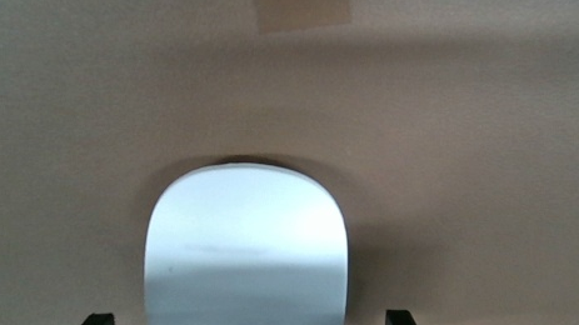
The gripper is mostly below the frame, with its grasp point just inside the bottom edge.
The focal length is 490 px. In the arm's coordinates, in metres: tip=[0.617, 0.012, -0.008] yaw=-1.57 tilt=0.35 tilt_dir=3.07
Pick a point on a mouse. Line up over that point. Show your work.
Mouse: pixel (248, 298)
Where the gripper would land: (252, 323)
Offset right in the image ≈ 0.001 m
Offset up in the image ≈ 0.021 m
Image right, in the arm's axes = (cos(yaw), sin(yaw)) = (cos(-1.57), sin(-1.57)) = (0.001, -1.000)
Image up, in the arm's axes = (-sin(yaw), cos(yaw)) = (1.000, 0.001)
Move = offset right × image right + offset up × image up = 0.001 × (0.001, -1.000) + 0.021 × (1.000, 0.001) = (0.021, -0.001) m
New position = tip + move = (0.617, 0.012) + (0.021, -0.001) = (0.638, 0.011) m
Length of the move = √(0.021² + (-0.001)²) = 0.021 m
Already lined up (within 0.02 m)? 0.021 ≥ 0.02, so no
